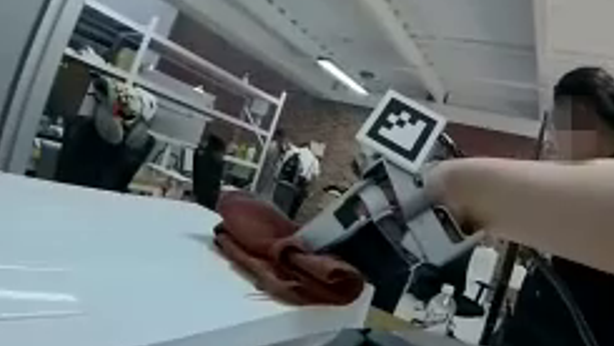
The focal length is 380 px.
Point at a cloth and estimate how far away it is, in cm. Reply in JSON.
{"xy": [256, 234], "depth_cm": 33.6}
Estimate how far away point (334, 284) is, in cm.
31.5
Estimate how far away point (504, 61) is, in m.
3.884
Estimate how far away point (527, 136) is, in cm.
432.3
